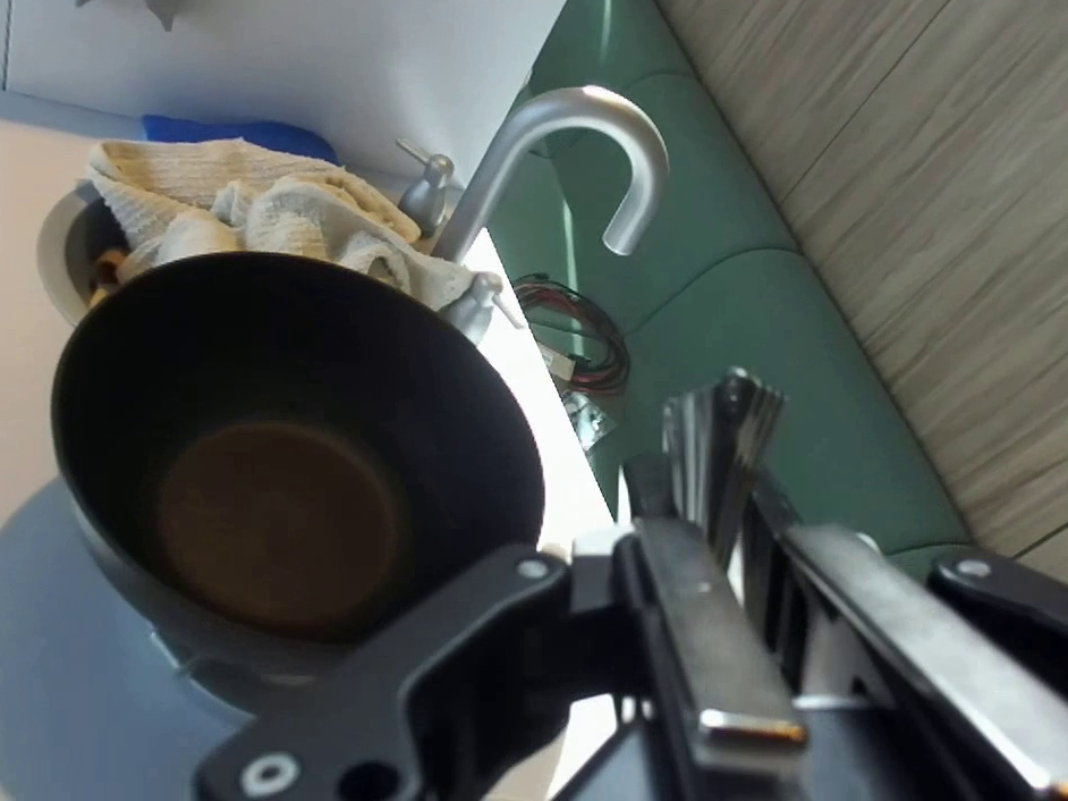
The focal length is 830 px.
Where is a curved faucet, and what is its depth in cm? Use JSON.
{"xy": [584, 107], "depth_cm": 41.8}
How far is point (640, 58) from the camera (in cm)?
229.4
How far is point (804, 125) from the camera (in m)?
1.937
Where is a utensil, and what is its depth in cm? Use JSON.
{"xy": [297, 450], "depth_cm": 34.8}
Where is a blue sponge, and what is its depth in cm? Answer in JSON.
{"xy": [166, 129], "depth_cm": 46.1}
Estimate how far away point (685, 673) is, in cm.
8.7
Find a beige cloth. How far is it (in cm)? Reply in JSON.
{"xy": [221, 195], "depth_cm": 44.3}
